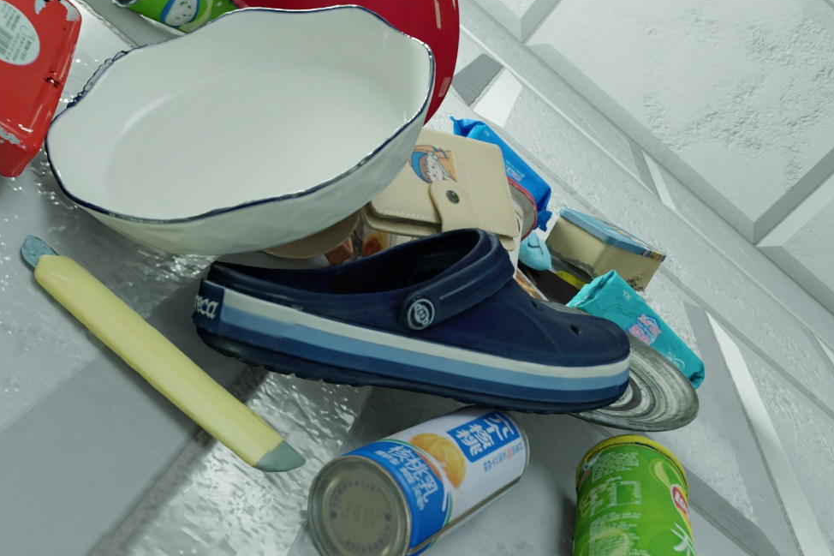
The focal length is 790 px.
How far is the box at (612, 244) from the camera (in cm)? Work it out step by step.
Edges: (548, 233), (650, 280)
Physical size ≈ 13.4 cm
Size in the image = √((650 − 548)² + (280 − 233)²) = 112 px
Depth = focal length × physical size / size in the image = 790 × 13.4 / 112 = 94.5 cm
